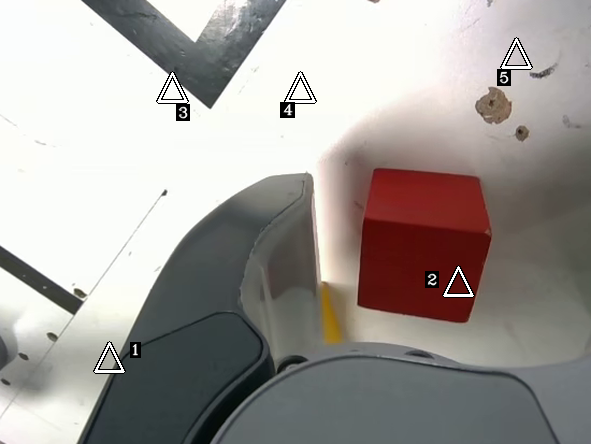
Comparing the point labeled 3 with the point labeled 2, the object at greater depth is the point labeled 3.
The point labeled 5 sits 13.3 cm from the camera.
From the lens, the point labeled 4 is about 15.8 cm away.
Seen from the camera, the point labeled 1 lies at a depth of 29.9 cm.
